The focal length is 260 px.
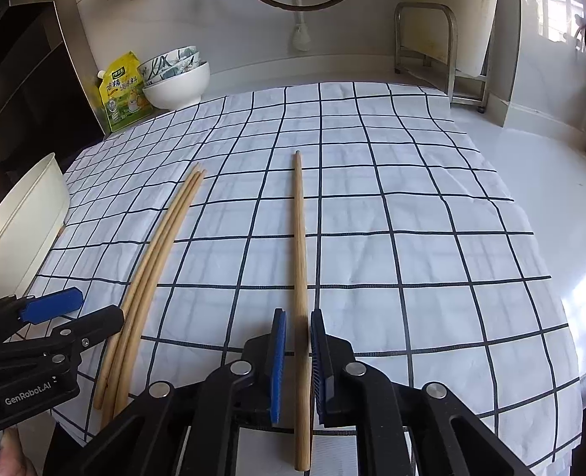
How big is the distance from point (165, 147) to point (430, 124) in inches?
13.35

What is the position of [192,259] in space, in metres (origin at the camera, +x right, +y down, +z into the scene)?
(-0.070, 0.014, 0.170)

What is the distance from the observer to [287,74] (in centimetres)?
46.1

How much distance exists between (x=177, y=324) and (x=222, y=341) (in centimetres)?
3.3

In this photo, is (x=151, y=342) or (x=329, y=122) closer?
(x=151, y=342)

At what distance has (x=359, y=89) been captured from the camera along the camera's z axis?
0.30 meters

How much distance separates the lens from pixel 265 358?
0.08m

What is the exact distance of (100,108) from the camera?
0.43m

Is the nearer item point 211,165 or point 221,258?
point 221,258

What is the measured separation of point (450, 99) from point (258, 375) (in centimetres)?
40.4

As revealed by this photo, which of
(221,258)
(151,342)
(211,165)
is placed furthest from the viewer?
(211,165)

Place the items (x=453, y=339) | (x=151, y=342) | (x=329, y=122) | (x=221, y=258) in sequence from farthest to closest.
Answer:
(x=329, y=122) > (x=221, y=258) > (x=151, y=342) > (x=453, y=339)

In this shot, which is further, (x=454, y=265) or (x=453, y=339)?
(x=454, y=265)

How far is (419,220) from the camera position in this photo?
163 millimetres

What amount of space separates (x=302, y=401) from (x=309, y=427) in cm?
1.3

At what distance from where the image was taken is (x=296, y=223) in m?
0.17

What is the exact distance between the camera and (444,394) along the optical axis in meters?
0.06

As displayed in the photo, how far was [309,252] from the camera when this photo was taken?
0.16 metres

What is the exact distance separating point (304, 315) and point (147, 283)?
11.0 cm

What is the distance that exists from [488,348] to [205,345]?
0.510ft

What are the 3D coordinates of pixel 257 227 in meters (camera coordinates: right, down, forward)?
(-0.025, -0.008, 0.180)

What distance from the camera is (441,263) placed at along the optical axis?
14.0cm

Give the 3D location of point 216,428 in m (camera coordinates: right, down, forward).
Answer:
(-0.019, 0.045, 0.048)
